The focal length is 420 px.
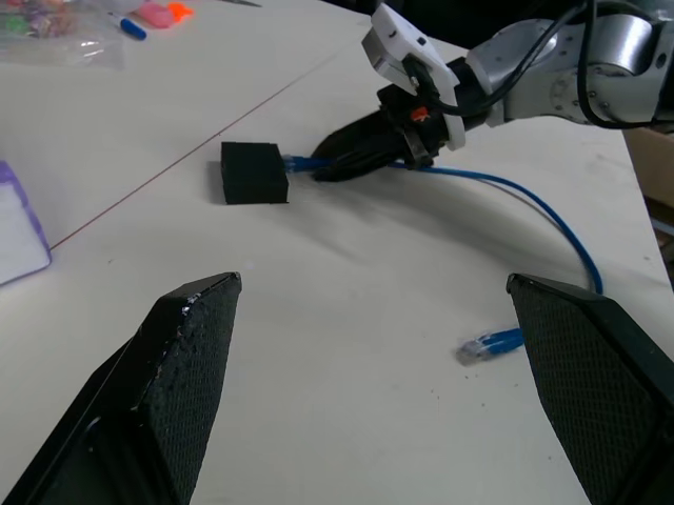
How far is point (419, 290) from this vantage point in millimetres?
265

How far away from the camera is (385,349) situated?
0.750ft

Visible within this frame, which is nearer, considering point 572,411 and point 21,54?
point 572,411

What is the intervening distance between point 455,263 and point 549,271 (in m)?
0.08

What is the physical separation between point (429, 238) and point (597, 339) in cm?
23.6

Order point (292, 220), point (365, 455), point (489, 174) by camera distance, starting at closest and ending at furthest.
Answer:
1. point (365, 455)
2. point (292, 220)
3. point (489, 174)

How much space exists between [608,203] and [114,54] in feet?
1.69

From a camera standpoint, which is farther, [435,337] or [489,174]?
[489,174]

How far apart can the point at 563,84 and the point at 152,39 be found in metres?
0.43

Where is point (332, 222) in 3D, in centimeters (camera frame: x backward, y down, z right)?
(-29.6, -2.2, -0.4)

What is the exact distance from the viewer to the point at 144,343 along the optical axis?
0.07 m

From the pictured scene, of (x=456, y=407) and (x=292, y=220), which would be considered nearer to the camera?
(x=456, y=407)

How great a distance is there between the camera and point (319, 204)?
0.31 meters

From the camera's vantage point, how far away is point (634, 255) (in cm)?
35.0

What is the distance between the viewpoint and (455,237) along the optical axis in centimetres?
31.0

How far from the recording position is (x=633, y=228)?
15.00 inches

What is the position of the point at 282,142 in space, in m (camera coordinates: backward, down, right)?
(-0.359, -0.096, -0.047)

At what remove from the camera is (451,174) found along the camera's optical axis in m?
0.37

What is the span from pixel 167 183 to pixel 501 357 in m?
0.25

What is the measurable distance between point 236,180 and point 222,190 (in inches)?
0.76

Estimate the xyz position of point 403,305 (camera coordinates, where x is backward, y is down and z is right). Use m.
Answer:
(-0.254, 0.032, 0.040)

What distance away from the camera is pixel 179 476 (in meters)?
0.07

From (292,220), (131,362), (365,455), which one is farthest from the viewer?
(292,220)
